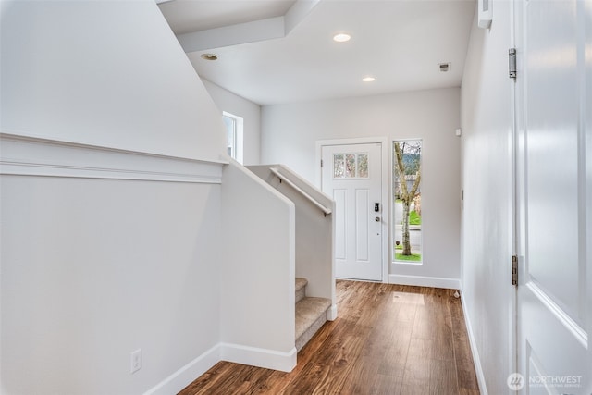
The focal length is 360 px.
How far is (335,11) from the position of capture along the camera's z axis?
8.61ft

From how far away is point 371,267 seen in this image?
491 centimetres

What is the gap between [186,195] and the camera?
7.33ft

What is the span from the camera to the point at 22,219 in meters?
1.36

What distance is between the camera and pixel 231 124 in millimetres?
5059

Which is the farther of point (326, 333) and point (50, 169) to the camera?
point (326, 333)

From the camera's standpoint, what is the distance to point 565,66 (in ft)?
2.59

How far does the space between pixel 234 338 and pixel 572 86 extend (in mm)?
2377

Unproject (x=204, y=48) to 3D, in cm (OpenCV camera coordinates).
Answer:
(-84, -137, 331)

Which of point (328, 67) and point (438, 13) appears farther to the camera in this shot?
point (328, 67)

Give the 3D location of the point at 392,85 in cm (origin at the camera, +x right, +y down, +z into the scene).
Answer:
(120, -139, 446)

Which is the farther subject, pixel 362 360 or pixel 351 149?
pixel 351 149

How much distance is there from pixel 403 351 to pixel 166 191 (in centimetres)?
207

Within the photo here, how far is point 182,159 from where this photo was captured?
2.15 metres

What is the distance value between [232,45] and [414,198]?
3034 mm

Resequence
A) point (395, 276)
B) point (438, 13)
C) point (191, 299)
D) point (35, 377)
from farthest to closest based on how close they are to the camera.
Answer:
point (395, 276) → point (438, 13) → point (191, 299) → point (35, 377)

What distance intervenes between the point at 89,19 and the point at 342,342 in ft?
8.78

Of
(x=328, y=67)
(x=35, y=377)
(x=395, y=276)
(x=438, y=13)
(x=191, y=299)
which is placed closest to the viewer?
(x=35, y=377)

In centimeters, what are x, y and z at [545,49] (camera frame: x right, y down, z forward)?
(65, -39, 94)

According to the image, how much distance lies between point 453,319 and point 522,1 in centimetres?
298

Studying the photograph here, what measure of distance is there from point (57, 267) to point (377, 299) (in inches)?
132

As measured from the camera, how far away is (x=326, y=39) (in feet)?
10.2

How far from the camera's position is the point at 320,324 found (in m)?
3.21
